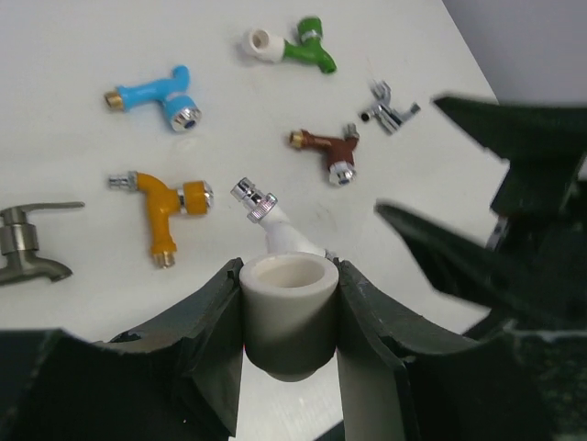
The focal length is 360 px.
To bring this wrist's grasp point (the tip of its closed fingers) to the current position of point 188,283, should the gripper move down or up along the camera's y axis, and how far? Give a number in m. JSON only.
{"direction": "down", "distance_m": 0.045}

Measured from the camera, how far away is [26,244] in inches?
12.87

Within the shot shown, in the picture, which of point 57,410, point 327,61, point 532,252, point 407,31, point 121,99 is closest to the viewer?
point 57,410

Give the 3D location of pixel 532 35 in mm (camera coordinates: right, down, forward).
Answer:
(448, -361, 674)

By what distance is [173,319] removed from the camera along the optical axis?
0.09m

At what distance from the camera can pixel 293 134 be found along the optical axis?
0.48 m

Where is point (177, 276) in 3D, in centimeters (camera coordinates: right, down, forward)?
(-12.9, 5.4, 39.1)

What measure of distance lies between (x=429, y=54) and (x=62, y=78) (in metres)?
0.61

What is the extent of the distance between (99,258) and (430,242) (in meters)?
0.32

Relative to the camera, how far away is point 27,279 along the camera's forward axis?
1.085 feet

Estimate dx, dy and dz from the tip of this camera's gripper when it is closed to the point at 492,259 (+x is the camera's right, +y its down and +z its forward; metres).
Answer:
(0.108, 0.001, 0.043)

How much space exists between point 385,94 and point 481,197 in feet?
0.80

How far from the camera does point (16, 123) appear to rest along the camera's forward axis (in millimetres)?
373

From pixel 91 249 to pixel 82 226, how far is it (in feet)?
0.09

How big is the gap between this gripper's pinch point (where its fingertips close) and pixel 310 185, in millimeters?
350

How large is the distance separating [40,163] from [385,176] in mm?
440

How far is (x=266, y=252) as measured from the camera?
43.8 centimetres

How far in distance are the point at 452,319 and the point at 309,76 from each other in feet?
1.37

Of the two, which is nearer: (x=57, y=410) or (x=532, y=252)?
(x=57, y=410)

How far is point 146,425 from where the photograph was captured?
2.06 inches

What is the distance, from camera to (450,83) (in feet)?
2.23

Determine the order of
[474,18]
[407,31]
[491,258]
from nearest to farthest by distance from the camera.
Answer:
1. [491,258]
2. [407,31]
3. [474,18]

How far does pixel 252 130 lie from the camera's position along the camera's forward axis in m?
0.48

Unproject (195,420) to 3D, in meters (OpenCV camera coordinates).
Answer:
(-0.020, 0.038, 0.070)

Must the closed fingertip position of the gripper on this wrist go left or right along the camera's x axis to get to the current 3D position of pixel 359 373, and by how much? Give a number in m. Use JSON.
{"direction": "right", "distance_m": 0.017}

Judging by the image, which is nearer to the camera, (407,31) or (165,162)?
(165,162)

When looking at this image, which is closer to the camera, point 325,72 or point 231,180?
point 231,180
